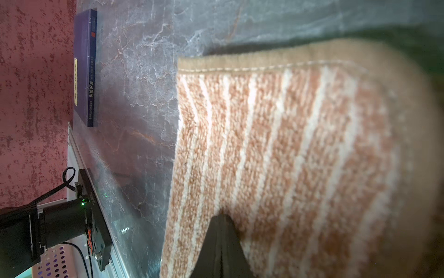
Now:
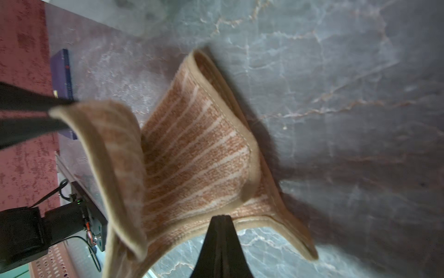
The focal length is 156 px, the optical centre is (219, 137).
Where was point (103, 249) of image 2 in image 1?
[102, 268]
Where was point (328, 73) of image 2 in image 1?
out of view
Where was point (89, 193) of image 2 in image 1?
[96, 192]
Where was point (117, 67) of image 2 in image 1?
[165, 65]
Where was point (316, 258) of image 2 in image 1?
out of view
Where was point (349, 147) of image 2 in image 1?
out of view
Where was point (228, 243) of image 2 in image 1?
on the gripper
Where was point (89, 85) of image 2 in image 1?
[117, 70]
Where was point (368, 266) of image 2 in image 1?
out of view
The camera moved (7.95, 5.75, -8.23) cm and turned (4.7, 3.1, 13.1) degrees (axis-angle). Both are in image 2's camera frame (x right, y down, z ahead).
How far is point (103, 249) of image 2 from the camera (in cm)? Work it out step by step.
Same point in image 1: (102, 268)
Lens distortion: small, but non-square pixels can throw off triangulation
Depth by eye ≈ 31.6 cm
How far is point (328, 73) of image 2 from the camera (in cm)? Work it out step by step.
Same point in image 1: out of view, so can't triangulate
Depth by eye ≈ 8.6 cm
